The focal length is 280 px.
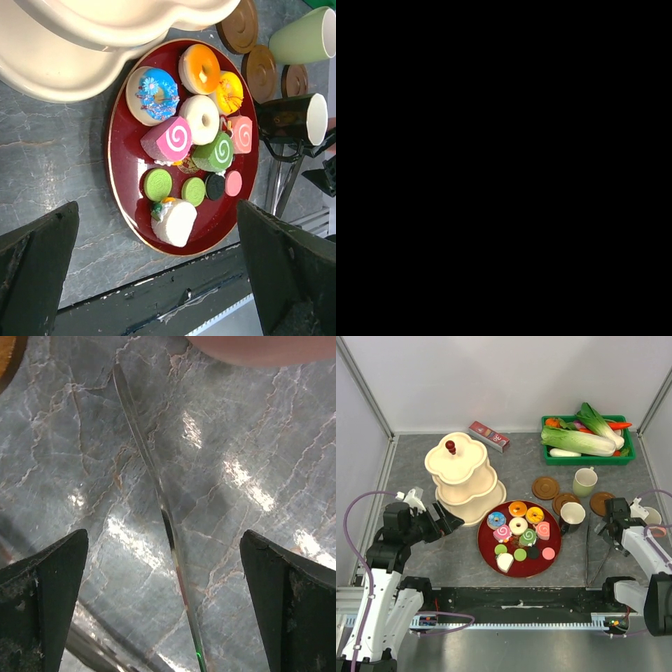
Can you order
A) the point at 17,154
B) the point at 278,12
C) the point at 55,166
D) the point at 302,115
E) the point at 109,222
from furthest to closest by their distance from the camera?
the point at 278,12, the point at 302,115, the point at 109,222, the point at 55,166, the point at 17,154

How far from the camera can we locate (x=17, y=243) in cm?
8.4

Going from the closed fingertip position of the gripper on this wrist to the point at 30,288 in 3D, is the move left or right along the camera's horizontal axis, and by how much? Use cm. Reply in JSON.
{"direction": "left", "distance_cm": 4.0}

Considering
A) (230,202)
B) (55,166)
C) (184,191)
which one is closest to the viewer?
(55,166)

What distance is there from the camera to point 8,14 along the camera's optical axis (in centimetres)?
24.2

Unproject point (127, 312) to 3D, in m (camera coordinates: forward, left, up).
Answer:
(0.354, 0.054, -0.189)

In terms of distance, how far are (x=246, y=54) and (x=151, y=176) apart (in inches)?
11.66

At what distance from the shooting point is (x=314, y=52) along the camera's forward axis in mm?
486

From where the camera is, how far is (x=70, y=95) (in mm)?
272

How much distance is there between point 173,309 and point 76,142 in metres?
0.285

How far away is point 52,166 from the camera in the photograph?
280mm

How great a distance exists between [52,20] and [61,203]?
0.194 meters

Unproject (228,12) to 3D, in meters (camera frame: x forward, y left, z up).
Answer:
(0.225, -0.050, 0.127)

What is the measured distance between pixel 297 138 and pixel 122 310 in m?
0.364

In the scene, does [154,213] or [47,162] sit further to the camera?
[154,213]

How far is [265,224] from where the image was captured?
110 mm

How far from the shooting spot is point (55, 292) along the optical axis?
0.113 meters

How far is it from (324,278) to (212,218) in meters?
0.388

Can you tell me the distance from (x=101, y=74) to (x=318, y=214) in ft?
2.390

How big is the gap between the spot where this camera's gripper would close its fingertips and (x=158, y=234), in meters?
0.218

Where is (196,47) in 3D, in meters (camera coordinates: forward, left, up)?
(0.364, -0.037, 0.159)

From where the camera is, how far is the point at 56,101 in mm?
269

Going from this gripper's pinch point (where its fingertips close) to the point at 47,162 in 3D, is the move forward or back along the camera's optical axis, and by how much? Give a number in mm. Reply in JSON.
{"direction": "forward", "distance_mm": 128}

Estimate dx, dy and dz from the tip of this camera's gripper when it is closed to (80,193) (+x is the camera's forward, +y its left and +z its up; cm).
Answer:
(15.4, 9.1, -0.8)

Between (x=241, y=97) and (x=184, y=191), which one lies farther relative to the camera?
(x=241, y=97)

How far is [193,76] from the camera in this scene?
36.0cm

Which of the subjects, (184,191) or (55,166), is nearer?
(55,166)
